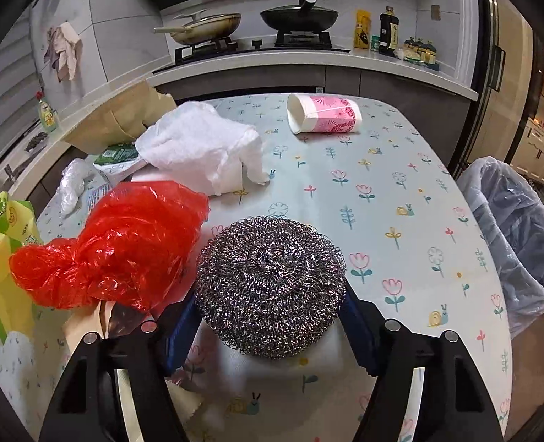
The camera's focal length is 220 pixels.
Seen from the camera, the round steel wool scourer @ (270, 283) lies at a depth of 9.0 cm.
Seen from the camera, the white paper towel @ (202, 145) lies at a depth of 15.1 cm.
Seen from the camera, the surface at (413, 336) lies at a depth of 6.1 cm.
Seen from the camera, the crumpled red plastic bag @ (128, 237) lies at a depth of 9.8 cm.
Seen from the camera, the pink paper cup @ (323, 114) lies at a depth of 22.7 cm.
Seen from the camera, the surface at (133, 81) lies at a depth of 64.6 cm.
